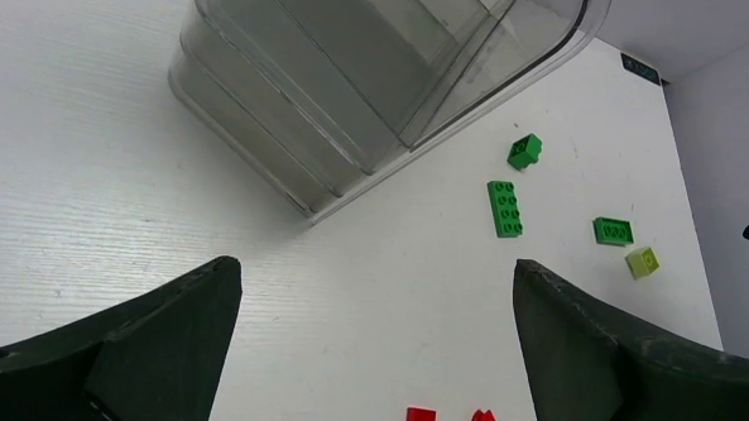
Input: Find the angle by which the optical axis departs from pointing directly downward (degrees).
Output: 35
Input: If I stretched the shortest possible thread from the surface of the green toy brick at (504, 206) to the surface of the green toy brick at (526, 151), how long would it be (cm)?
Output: 3
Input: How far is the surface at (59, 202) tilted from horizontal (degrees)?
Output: 0
